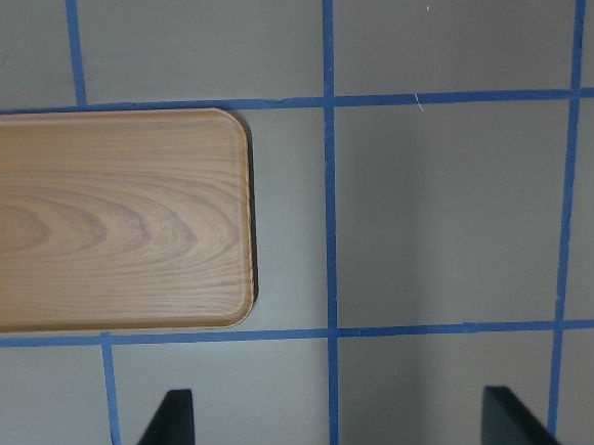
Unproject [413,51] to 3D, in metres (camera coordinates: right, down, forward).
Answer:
(0.112, -0.165, 0.459)

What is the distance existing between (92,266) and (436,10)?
16.71 inches

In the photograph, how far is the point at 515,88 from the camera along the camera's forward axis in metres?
0.465

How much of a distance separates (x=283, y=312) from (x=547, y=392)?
0.301 m

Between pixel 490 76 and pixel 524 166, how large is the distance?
0.096 m

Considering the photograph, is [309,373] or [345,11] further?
[309,373]

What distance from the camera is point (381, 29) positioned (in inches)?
17.97

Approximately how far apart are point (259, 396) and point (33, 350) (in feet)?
0.810

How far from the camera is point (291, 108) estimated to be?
1.534 feet

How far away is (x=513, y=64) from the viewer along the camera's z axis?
462 mm

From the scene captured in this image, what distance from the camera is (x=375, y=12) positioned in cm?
45.4

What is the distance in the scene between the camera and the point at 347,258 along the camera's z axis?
490 mm

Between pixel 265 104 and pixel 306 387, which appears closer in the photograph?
pixel 265 104

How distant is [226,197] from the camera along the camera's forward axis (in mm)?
478

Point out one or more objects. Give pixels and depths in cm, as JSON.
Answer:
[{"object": "tray", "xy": [100, 218], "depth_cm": 48.2}]

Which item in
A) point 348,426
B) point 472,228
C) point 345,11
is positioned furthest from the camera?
point 348,426

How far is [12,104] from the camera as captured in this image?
0.466 metres

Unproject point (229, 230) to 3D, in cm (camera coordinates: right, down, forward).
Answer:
(-6.8, 0.8, 48.3)
